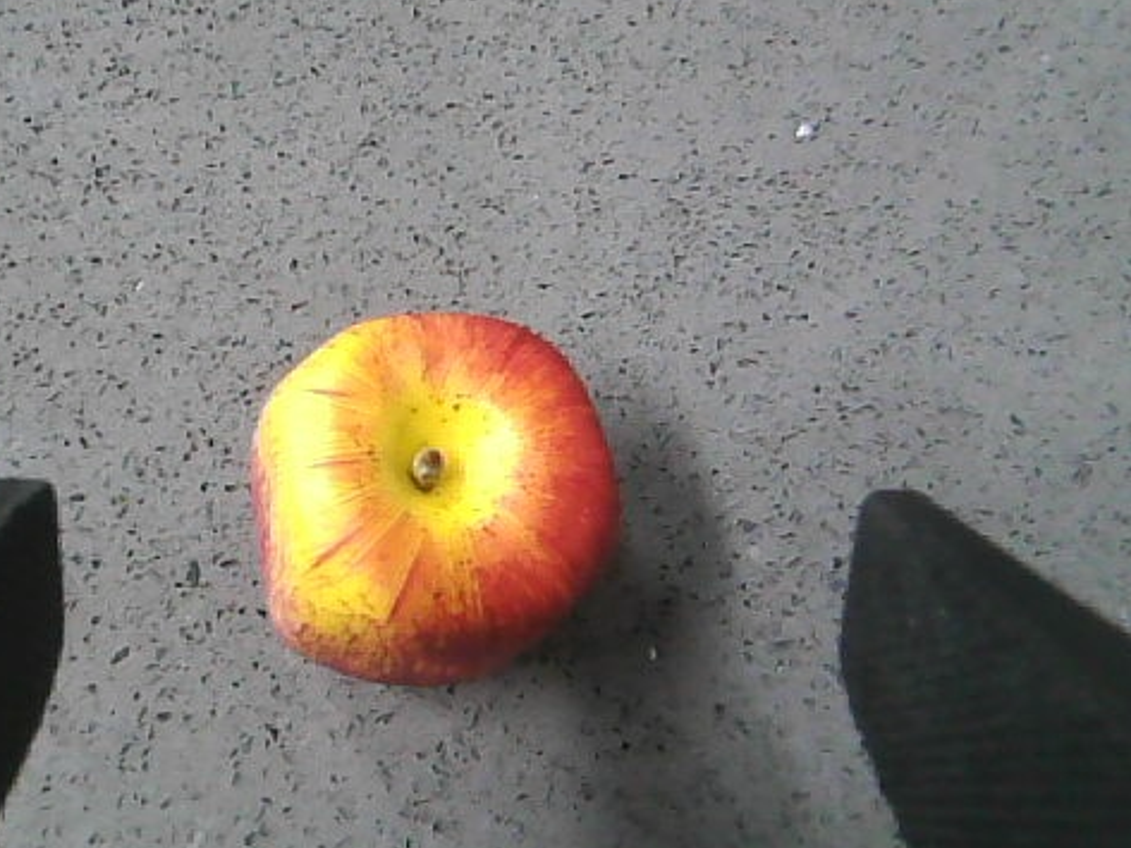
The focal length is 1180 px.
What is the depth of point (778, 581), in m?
0.268
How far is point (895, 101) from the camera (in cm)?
33.0
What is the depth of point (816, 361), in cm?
29.3
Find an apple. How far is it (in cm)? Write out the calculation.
Position in the image: (436, 502)
Opposite edges: (411, 312), (460, 679)
Size in the image = sqrt((460 - 411)^2 + (679 - 312)^2) = 370 px
Actual size: about 6.7 cm
Depth = focal length * actual size / size in the image = 1180 * 6.7 / 370 = 21.4 cm
